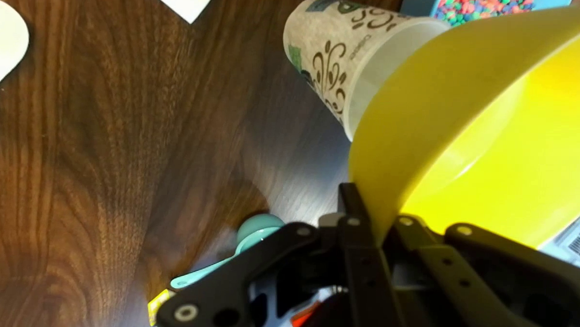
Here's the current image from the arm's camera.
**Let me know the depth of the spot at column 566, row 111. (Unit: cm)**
19

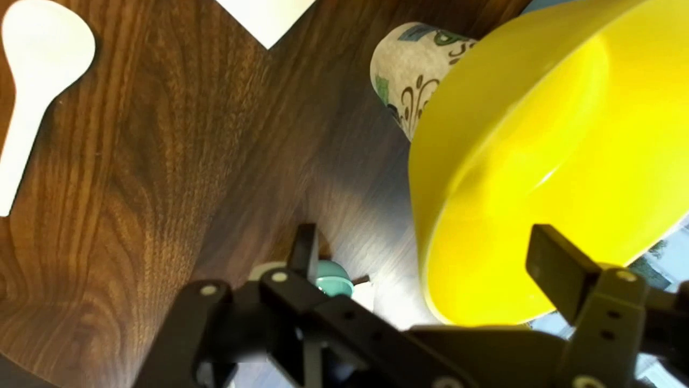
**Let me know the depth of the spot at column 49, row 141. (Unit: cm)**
24

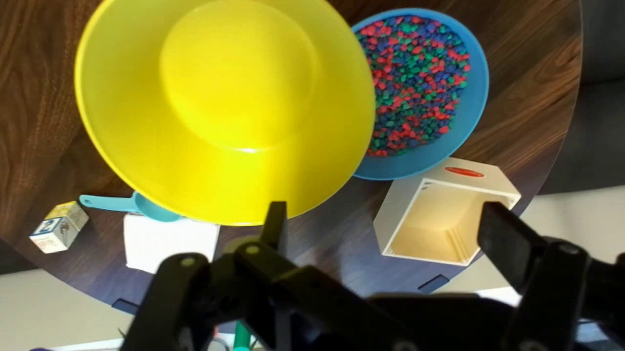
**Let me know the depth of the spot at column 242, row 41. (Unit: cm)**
25

